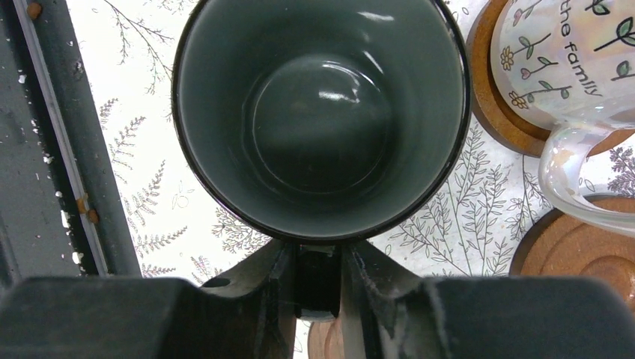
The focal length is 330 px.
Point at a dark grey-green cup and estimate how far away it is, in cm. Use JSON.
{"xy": [322, 113], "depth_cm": 14.4}
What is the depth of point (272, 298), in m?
0.073
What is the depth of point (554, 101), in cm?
14.1
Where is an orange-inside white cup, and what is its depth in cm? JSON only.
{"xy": [568, 52], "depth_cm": 11.9}
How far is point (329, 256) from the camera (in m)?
0.116
